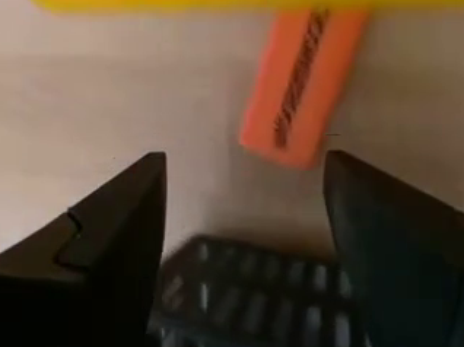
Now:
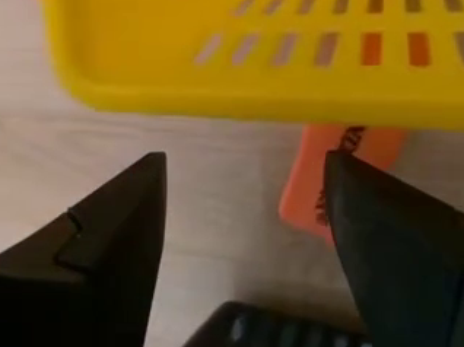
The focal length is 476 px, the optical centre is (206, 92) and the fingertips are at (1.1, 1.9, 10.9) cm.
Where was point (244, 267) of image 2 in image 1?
[211, 200]
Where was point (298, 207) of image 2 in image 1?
[257, 133]
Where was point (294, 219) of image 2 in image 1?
[253, 145]
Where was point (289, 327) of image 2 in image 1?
[253, 253]
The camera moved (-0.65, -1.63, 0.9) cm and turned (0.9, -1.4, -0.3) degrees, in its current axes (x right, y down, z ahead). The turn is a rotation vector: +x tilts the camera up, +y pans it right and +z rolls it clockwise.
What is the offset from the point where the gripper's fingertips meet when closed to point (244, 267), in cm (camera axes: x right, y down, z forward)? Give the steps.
In image 1: (211, 200)
Lens distortion: small
With the camera's turn undone = (211, 200) rotated by (-0.9, 1.4, 0.3) degrees = (222, 208)
Disparity in y = 208 - 267 = -59 px
Pixels from centre = 208 - 92 = 116 px
Depth = (focal length * move down - pixels from centre * move ahead) / disparity = (476 * (-1.63) - 116 * 0.9) / (-59) = (-775.88 - 104.4) / (-59) = -880.28 / (-59) = 14.9 cm
Right of the camera = (x - centre x) * depth / focal length = (244 - 206) * 14.9 / 476 = 1.2 cm
Down from the camera = (y - centre y) * depth / focal length = (267 - 92) * 14.9 / 476 = 5.5 cm
Offset = (right, down, depth) - fingertips = (1.2, 5.5, 14.9) - (1.1, 1.9, 10.9) = (0.1, 3.6, 4.0) cm
Would closing now pinch that exact spot? no
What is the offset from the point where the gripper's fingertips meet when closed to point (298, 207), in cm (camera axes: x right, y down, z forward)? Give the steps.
In image 1: (257, 133)
Lens distortion: small
With the camera's turn undone = (257, 133) rotated by (-0.9, 1.4, 0.3) degrees = (269, 141)
Disparity in y = 141 - 207 = -66 px
Pixels from centre = 141 - 92 = 49 px
Depth = (focal length * move down - pixels from centre * move ahead) / disparity = (476 * (-1.63) - 49 * 0.9) / (-66) = (-775.88 - 44.1) / (-66) = -819.98 / (-66) = 12.4 cm
Right of the camera = (x - centre x) * depth / focal length = (298 - 206) * 12.4 / 476 = 2.4 cm
Down from the camera = (y - centre y) * depth / focal length = (207 - 92) * 12.4 / 476 = 3.0 cm
Offset = (right, down, depth) - fingertips = (2.4, 3.0, 12.4) - (1.1, 1.9, 10.9) = (1.3, 1.1, 1.5) cm
Would closing now pinch that exact spot? maybe
